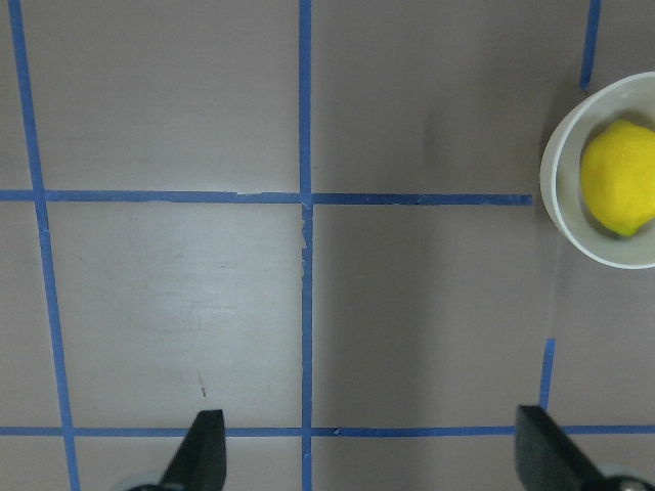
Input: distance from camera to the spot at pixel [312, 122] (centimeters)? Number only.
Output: 41
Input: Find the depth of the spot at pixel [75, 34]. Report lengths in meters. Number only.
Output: 0.39
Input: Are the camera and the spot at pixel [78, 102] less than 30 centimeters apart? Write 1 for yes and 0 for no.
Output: 0
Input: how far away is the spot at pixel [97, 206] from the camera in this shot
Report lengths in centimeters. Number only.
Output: 42
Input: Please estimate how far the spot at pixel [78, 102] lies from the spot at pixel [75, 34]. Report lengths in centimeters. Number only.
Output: 6
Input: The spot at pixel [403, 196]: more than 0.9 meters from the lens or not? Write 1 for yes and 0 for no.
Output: 0
